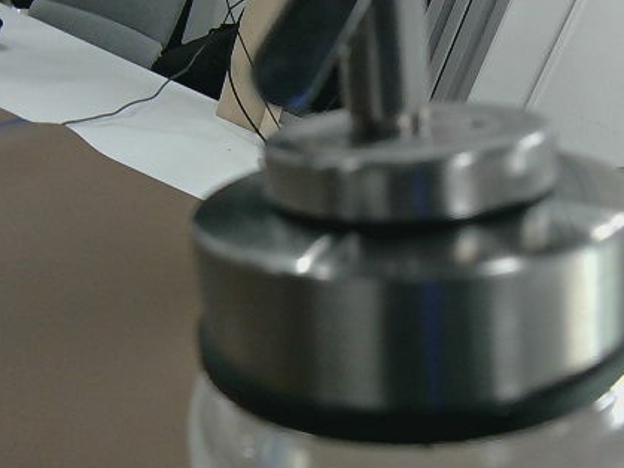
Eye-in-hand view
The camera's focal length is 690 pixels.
Depth of point x=112, y=73 from the viewer (millimetres)? Leave out the unit.
1379
Depth of point x=49, y=99 from the viewer (millimetres)? Leave out the unit.
1150
Depth of point x=5, y=79 from the viewer (millimetres)? Leave out the unit.
1160
Depth of point x=474, y=55 from the viewer (millimetres)? Leave out the unit.
573
Depth of point x=137, y=17 from the viewer (millimetres)? Leave out the unit.
2236
Depth of point x=180, y=339 from the viewer (millimetres)? Leave out the unit.
504
